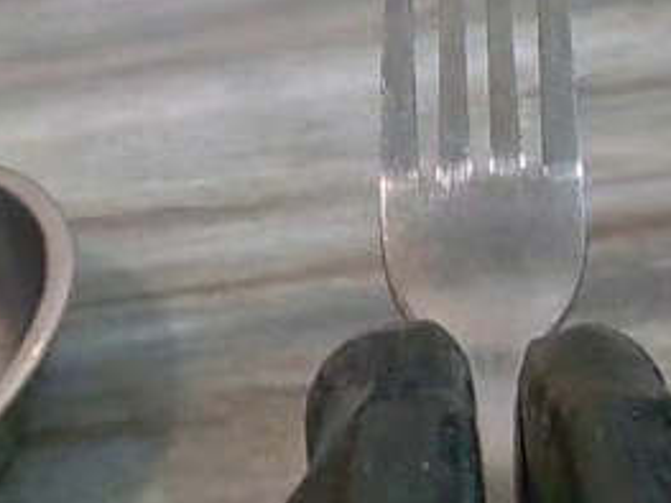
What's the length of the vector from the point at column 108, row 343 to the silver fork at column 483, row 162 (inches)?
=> 4.5 inches
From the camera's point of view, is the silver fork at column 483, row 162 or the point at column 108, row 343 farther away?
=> the point at column 108, row 343
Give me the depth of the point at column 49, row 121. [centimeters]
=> 33.4 centimeters
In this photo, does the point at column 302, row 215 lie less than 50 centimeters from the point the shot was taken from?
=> yes
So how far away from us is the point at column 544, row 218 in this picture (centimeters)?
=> 12.6 centimeters
